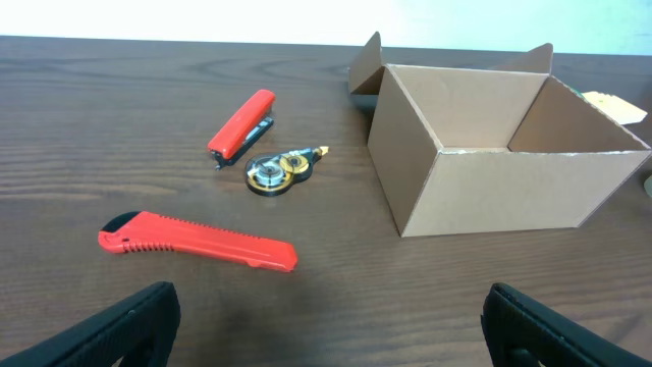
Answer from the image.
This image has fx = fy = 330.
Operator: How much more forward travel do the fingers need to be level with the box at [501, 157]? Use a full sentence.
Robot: Along the tool axis, the box at [501, 157] sits beyond the tool tip by 15.2 centimeters.
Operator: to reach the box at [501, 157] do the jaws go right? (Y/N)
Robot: Y
